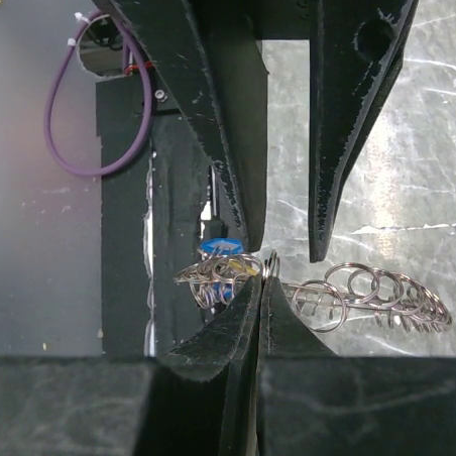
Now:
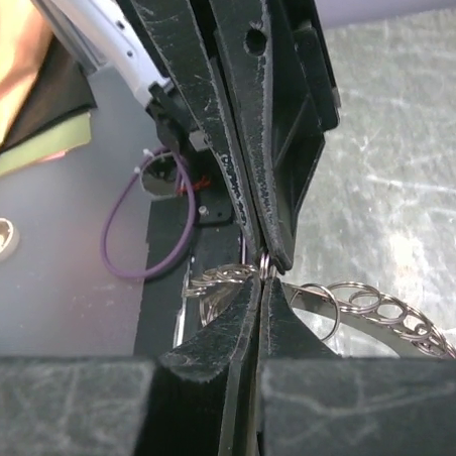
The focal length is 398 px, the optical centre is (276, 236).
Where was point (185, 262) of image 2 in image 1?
[145, 156]
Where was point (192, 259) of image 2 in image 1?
[153, 154]
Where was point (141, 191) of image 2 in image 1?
[81, 70]
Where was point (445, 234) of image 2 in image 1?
[438, 119]
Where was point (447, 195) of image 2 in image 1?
[443, 70]
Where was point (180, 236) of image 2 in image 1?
[136, 127]
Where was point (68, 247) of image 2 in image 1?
[4, 144]
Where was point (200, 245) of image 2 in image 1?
[161, 137]
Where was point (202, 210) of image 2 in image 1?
[159, 95]
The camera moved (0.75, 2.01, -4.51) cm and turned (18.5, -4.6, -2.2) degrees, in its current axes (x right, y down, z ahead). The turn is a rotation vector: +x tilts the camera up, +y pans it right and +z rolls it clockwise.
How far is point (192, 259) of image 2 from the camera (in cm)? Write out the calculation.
In image 1: (153, 154)
Lens distortion: small
Corrected for the turn = (153, 154) rotated by (-18.5, 4.6, 2.2) degrees = (190, 280)
Parallax in y = 280 − 259 = 21 px
Pixels from centre = 280 − 236 = 44 px
Depth = (focal length × move down − pixels from centre × move ahead) / parallax = (398 × 2.01 − 44 × (-4.51)) / 21 = (799.98 − (-198.44)) / 21 = 998.42 / 21 = 47.5 cm
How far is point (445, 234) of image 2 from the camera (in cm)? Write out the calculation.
In image 1: (438, 119)
Lens distortion: small
Corrected for the turn = (438, 119) rotated by (-18.5, 4.6, 2.2) degrees = (472, 256)
Parallax in x = 472 − 445 = 27 px
Pixels from centre = 472 − 276 = 196 px
Depth = (focal length × move right − pixels from centre × move ahead) / parallax = (398 × 0.75 − 196 × (-4.51)) / 27 = (298.5 − (-883.96)) / 27 = 1182.46 / 27 = 43.8 cm
